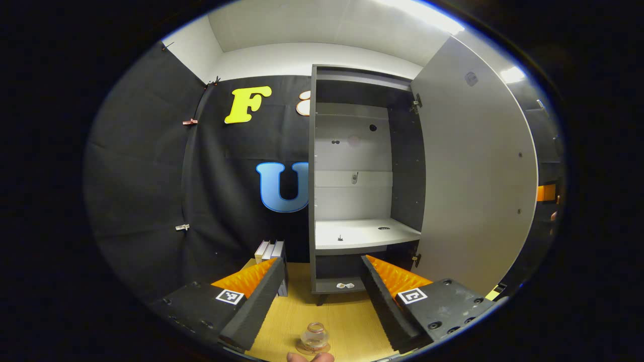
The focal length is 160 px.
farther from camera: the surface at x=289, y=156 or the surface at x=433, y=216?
the surface at x=289, y=156
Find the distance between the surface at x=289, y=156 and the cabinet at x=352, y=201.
around 43.3 cm
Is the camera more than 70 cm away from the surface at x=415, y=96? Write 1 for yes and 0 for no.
0
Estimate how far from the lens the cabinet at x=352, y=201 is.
around 69.4 cm
